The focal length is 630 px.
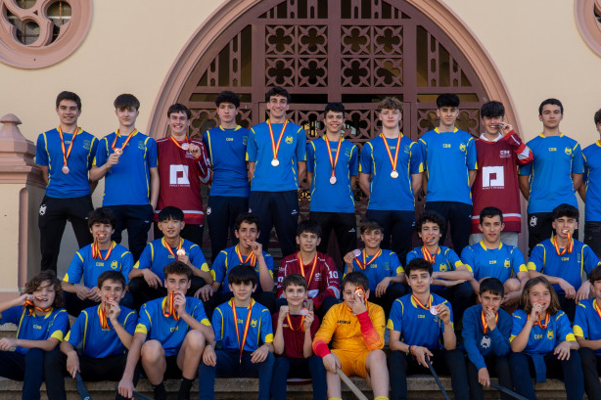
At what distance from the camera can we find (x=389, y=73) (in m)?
7.08

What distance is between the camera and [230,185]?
5475mm

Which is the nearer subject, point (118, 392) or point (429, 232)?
point (118, 392)

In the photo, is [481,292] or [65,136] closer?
[481,292]

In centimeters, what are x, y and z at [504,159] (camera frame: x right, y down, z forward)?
(178, -35, 542)

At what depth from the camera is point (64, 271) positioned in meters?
6.90

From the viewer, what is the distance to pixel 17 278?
5.37 meters

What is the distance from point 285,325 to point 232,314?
383 millimetres

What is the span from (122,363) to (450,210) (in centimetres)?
289

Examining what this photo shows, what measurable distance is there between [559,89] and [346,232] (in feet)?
10.8

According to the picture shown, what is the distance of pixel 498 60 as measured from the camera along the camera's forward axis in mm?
6971

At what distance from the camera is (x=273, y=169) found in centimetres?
527

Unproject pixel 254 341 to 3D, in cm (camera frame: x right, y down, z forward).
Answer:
(-32, 99, 433)

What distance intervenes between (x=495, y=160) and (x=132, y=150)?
124 inches

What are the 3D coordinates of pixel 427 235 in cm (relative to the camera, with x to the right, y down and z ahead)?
(98, 27, 481)

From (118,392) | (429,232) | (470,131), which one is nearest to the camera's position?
(118,392)

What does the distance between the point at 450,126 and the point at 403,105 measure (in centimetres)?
153

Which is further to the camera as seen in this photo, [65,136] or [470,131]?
[470,131]

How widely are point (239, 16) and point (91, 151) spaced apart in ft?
8.59

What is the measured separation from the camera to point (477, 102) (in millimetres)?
7038

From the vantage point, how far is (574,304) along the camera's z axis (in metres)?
4.68

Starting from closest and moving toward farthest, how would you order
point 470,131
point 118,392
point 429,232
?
point 118,392
point 429,232
point 470,131

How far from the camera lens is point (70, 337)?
4.25 m
